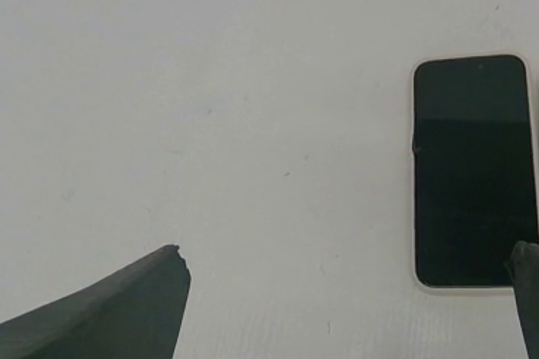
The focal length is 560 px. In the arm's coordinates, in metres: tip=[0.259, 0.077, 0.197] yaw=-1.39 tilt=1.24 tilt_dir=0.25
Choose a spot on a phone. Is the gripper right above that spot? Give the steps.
Phone: pixel (473, 131)
Spot straight below the gripper: (417, 332)
Error right in the image: about 0.040 m
Error up in the image: about 0.117 m
Image right, in the arm's axes = (cos(yaw), sin(yaw)) = (cos(-1.39), sin(-1.39)) = (0.180, -0.984)
Image up, in the arm's axes = (-sin(yaw), cos(yaw)) = (0.984, 0.180)
Move = error right * image right + error up * image up = 0.040 * (0.180, -0.984) + 0.117 * (0.984, 0.180) = (0.122, -0.018) m
New position = tip + move = (0.259, 0.077) + (0.122, -0.018) = (0.381, 0.059) m
Length of the move = sqrt(0.122^2 + (-0.018)^2) = 0.123 m
Lined up (within 0.02 m)? 0.123 >= 0.02, so no
